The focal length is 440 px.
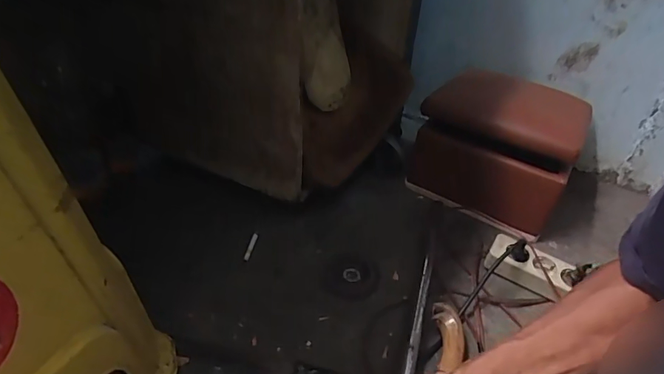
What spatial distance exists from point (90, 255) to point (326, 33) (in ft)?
1.897

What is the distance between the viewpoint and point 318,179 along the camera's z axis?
0.792m

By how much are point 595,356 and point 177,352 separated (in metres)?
0.478

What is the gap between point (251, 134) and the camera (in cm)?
66.7

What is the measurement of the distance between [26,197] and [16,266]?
5.4 centimetres

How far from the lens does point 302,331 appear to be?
63.1 centimetres

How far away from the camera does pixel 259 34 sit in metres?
0.564

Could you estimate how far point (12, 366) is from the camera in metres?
0.361

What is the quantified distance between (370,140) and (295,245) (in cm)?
28.4

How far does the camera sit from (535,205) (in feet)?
2.608

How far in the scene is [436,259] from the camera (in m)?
0.761

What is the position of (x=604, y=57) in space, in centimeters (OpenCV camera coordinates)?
(57.0, -27.1, 93.0)

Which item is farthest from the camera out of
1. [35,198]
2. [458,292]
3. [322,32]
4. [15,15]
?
[322,32]

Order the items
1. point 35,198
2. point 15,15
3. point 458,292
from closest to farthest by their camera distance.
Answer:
1. point 35,198
2. point 15,15
3. point 458,292

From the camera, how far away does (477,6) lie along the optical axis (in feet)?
3.216

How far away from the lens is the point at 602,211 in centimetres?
95.5

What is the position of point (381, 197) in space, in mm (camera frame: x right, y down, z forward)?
(97, 21, 867)

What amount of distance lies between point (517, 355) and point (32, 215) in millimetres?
405

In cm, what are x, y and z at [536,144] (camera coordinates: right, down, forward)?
(36.2, -7.5, 78.8)

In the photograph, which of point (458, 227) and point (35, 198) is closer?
point (35, 198)

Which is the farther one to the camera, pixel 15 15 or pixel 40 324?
pixel 15 15

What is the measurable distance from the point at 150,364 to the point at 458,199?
56.8 centimetres

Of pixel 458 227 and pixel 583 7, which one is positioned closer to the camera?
pixel 458 227
